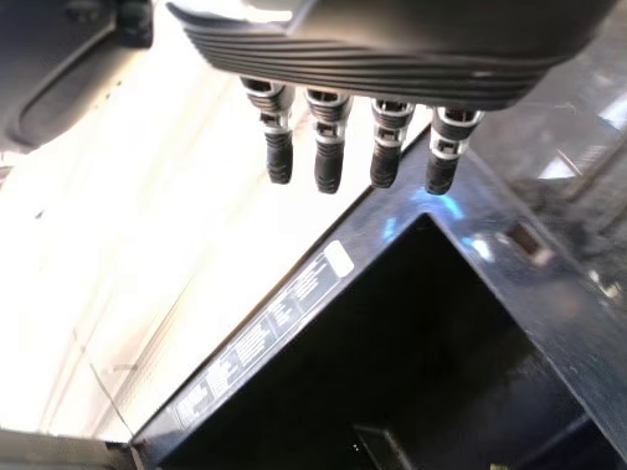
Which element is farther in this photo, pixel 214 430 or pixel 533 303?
pixel 214 430

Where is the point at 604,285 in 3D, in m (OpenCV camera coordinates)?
(0.103, 0.020, 0.145)

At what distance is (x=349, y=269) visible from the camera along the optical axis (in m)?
0.248

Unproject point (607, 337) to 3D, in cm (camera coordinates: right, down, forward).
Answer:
(11.1, 4.1, 15.3)

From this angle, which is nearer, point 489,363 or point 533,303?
point 533,303

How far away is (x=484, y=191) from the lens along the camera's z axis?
19.7 centimetres

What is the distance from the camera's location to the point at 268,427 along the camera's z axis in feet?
1.211

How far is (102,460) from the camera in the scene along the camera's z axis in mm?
327

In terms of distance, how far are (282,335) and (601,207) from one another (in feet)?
0.631

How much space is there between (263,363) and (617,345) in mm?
204

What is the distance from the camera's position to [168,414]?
0.342 metres

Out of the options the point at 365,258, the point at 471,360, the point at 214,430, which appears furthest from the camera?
the point at 471,360

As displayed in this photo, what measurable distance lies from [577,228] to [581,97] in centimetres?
5.2

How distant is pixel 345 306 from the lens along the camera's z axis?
0.265 metres

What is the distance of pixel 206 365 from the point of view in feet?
1.045

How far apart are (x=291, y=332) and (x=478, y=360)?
0.272 m

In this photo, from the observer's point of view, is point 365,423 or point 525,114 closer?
point 525,114

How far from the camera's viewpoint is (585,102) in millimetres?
154

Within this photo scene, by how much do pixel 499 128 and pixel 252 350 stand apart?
20.0 cm

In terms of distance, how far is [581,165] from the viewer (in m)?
0.153

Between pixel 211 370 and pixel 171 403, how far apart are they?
0.058m

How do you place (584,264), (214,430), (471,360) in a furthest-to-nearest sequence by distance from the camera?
(471,360) → (214,430) → (584,264)

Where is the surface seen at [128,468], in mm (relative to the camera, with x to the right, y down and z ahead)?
(-152, 188, 338)
